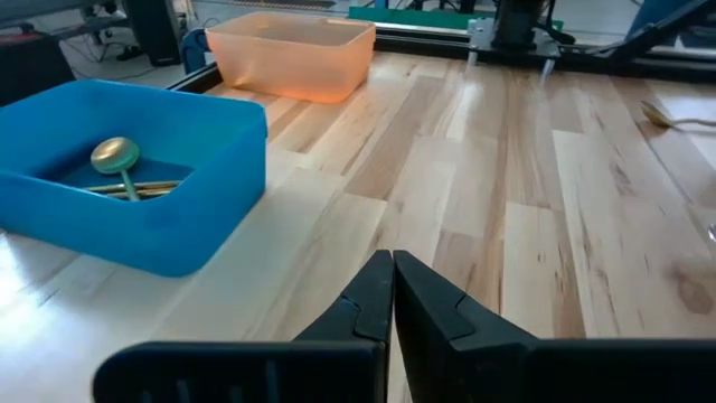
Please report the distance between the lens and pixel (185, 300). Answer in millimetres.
It's 212 mm away.
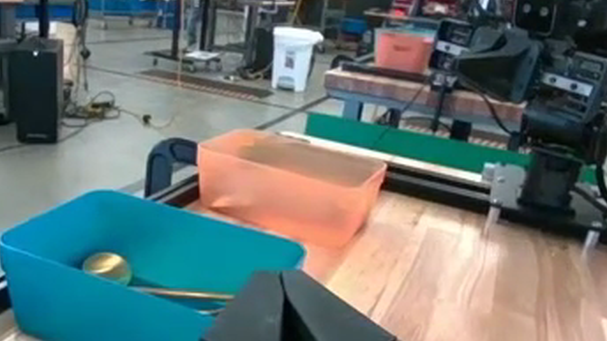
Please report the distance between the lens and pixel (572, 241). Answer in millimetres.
It's 695 mm away.
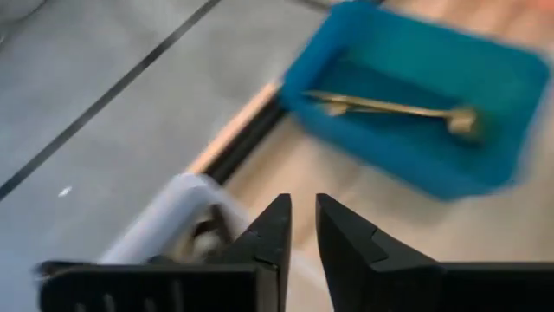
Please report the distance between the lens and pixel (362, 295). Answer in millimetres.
It's 62 mm away.
